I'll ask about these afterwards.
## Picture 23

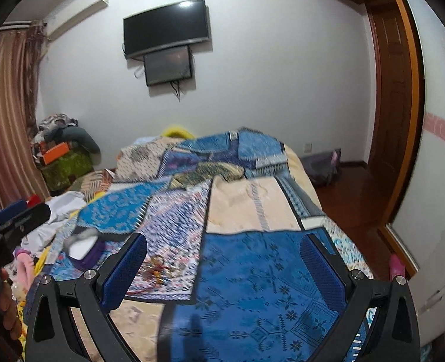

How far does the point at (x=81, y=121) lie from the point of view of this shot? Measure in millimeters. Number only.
1411

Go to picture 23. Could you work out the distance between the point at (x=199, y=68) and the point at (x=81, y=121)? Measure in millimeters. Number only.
1326

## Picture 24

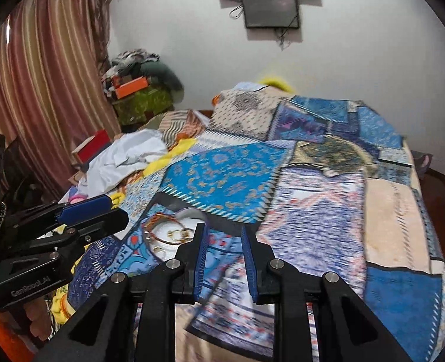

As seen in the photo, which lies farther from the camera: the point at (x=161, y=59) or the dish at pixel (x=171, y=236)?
point at (x=161, y=59)

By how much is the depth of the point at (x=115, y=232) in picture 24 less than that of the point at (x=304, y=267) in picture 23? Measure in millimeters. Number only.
94

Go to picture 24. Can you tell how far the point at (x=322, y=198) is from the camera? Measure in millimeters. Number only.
247

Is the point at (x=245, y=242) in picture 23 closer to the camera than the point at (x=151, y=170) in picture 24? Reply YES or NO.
YES

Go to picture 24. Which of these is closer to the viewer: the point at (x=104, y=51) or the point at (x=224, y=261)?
point at (x=224, y=261)

